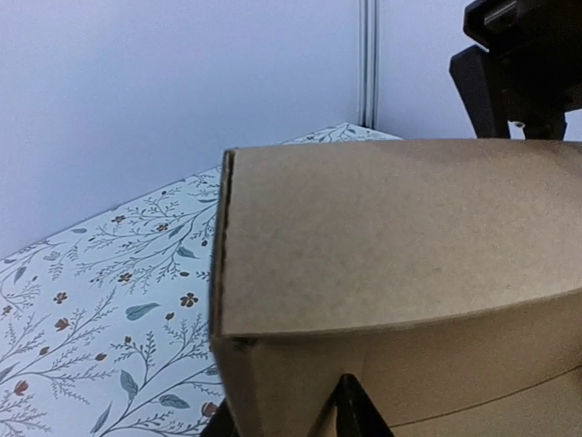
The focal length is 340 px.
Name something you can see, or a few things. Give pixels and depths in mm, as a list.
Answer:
- corner wall (367,55): 648 mm

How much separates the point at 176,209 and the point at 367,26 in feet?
1.732

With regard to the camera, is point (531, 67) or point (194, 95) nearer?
point (531, 67)

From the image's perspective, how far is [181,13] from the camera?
387 millimetres

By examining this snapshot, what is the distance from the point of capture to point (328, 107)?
649 millimetres

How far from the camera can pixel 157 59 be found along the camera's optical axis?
39.4 cm

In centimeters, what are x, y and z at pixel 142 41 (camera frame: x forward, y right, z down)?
(37.0, -19.2, -22.6)

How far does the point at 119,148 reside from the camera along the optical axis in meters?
0.409

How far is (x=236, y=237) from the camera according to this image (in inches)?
2.46

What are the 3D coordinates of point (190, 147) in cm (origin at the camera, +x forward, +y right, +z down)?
(48.3, -15.0, -10.5)

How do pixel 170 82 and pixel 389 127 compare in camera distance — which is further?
pixel 389 127

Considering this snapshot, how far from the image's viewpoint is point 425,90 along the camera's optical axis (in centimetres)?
60.5

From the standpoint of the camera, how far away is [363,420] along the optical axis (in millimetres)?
68

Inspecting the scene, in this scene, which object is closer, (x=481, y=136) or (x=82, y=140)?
(x=481, y=136)

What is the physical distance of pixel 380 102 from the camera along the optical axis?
69.9 cm

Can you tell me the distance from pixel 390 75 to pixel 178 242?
0.549 meters

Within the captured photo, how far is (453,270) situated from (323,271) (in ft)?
0.075

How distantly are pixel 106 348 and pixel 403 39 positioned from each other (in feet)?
2.272
